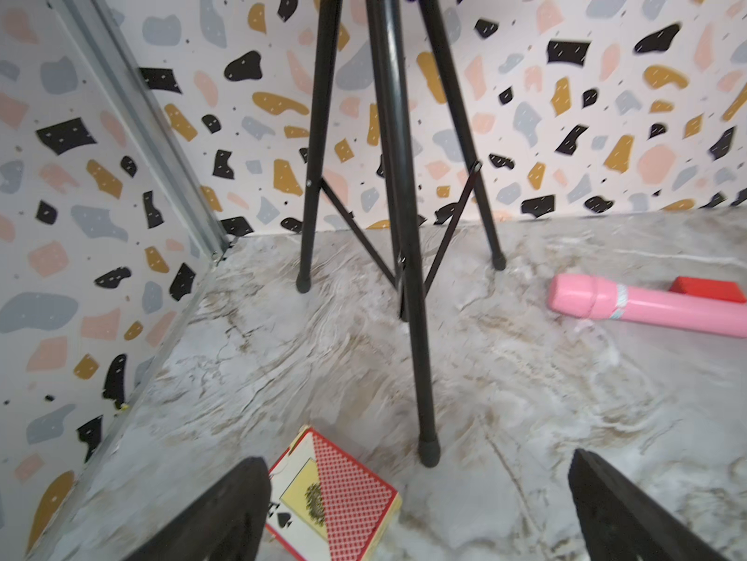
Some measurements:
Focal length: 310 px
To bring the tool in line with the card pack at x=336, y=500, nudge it left.
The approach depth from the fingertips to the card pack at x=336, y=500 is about 7.4 cm.
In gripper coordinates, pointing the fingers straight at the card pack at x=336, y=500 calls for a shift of 5.9 cm left and 13.5 cm down.
